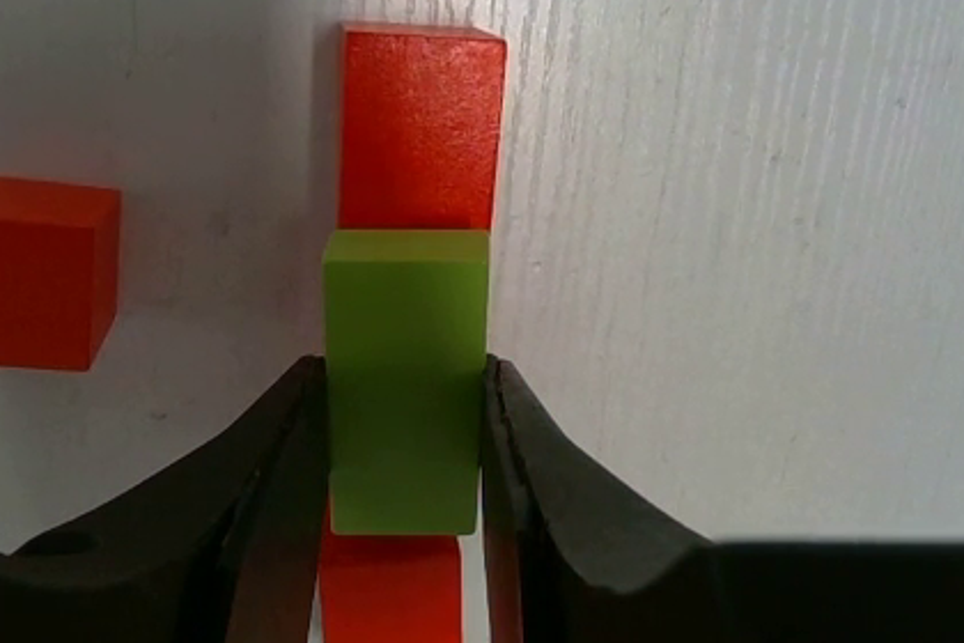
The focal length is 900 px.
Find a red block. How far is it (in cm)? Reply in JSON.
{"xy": [19, 251], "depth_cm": 13.9}
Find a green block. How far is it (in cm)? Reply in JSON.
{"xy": [402, 288], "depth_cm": 13.4}
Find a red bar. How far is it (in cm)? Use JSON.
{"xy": [386, 586], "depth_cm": 15.4}
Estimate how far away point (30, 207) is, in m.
0.144
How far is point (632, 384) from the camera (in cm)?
19.0
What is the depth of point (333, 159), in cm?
16.5
